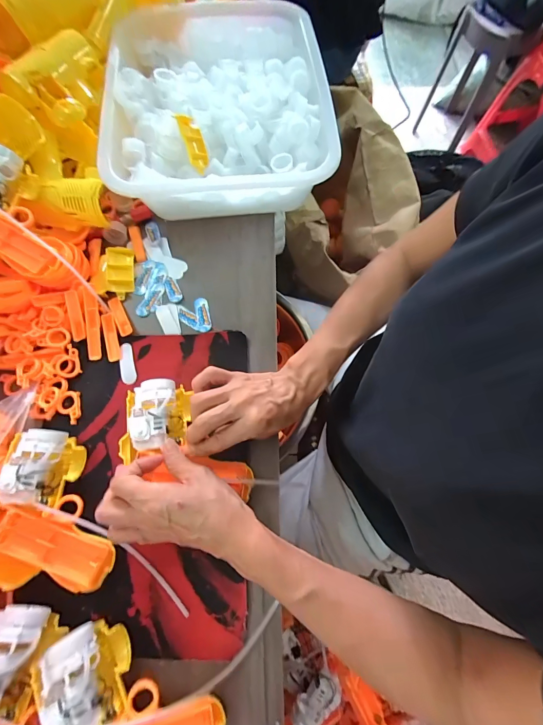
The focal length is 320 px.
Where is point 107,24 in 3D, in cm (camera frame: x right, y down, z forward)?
(-24.7, -51.3, 47.0)

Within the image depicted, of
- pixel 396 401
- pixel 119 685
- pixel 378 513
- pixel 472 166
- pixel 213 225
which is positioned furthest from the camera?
pixel 472 166

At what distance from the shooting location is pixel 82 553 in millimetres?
323

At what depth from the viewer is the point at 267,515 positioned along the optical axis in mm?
336

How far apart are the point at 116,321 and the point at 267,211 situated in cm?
25.6

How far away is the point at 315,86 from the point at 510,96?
1.36 m

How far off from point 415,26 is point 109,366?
2.31 meters

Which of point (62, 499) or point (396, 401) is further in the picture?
point (62, 499)

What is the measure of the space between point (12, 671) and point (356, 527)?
0.35m

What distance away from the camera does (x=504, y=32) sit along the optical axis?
95.9cm

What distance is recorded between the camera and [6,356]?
0.38 m

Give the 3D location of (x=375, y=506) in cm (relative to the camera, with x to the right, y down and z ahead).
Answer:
(12.6, 17.1, 38.3)

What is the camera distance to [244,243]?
454 mm

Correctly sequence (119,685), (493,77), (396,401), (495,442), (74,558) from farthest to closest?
(493,77), (74,558), (119,685), (396,401), (495,442)

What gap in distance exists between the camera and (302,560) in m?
0.27

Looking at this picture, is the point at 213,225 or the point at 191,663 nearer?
the point at 191,663

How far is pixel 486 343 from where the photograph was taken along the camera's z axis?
18.6 cm

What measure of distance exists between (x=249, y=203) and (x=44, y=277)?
0.875 ft

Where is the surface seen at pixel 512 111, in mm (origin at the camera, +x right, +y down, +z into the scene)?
(1012, -1058, 1230)

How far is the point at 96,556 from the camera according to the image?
0.32 metres

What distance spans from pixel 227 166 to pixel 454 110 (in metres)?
1.65

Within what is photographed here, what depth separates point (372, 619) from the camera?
24.6cm

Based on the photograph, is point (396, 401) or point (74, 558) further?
point (74, 558)
